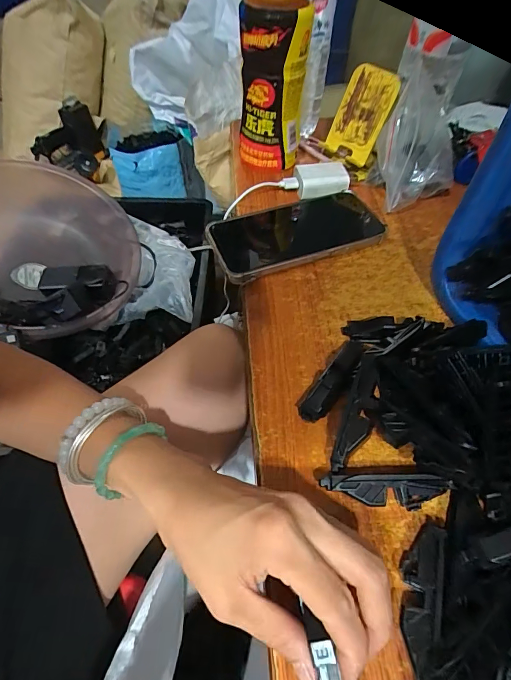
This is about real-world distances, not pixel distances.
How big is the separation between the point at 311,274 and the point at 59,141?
1119mm

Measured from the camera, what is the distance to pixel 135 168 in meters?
0.86

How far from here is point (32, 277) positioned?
0.76 m

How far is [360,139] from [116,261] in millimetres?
529

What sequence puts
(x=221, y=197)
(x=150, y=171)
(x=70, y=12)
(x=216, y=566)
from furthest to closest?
(x=70, y=12), (x=150, y=171), (x=221, y=197), (x=216, y=566)

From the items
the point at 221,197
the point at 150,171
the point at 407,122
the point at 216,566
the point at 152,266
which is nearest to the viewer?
the point at 216,566

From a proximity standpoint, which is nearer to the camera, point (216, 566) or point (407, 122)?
point (216, 566)

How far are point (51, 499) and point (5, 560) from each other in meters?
0.05

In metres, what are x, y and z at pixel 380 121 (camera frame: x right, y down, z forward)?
(0.134, -0.234, 0.408)

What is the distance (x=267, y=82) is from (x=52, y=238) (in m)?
0.63

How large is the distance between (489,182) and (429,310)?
111 mm

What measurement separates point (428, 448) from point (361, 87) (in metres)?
0.38

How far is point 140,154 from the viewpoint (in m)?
0.84

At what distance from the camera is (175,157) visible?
875mm

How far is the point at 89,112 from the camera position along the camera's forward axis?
3.713ft

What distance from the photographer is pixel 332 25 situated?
41.8 cm

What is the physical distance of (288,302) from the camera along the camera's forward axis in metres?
0.34

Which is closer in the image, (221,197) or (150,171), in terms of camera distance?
(221,197)

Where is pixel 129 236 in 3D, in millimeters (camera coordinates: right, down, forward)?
(-264, -217, 802)

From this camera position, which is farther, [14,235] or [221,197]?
[14,235]

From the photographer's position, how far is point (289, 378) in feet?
0.96

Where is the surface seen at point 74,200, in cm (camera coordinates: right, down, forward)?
(-38.9, -30.1, 82.3)

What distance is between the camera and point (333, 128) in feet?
1.44
